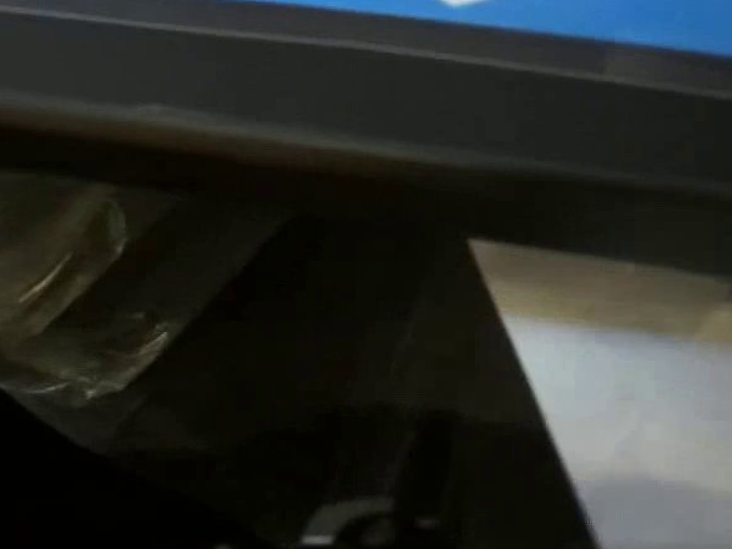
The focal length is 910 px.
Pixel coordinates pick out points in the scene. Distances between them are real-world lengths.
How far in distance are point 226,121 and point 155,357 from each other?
203 mm

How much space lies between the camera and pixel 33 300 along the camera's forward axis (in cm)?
28.8

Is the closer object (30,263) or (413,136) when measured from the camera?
(413,136)

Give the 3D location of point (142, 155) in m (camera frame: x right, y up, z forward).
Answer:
(-0.033, 0.018, 0.150)

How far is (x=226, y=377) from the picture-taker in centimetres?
36.0

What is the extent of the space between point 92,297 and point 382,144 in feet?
0.623

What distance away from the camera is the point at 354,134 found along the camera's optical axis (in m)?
0.134

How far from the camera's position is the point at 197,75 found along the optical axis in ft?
0.476

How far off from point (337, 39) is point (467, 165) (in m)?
0.030

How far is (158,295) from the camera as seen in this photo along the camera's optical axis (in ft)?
1.044

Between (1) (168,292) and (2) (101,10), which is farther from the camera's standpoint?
(1) (168,292)

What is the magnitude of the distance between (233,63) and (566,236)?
56 mm

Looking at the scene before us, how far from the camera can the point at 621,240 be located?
12.7 cm

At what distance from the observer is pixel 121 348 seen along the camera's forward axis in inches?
12.60

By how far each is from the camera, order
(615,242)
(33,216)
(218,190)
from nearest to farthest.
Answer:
(615,242)
(218,190)
(33,216)

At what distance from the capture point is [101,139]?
0.150 metres

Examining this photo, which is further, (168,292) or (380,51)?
(168,292)

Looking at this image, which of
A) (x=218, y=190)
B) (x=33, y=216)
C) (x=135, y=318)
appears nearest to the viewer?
(x=218, y=190)

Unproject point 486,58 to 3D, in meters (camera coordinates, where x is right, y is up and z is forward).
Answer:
(0.018, 0.032, 0.135)

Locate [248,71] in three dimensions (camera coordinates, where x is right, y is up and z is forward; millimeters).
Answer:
(-17, 30, 143)

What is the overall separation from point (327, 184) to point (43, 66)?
1.91 inches

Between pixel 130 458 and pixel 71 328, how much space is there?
8.4 cm

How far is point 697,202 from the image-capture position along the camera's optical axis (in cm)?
11.8
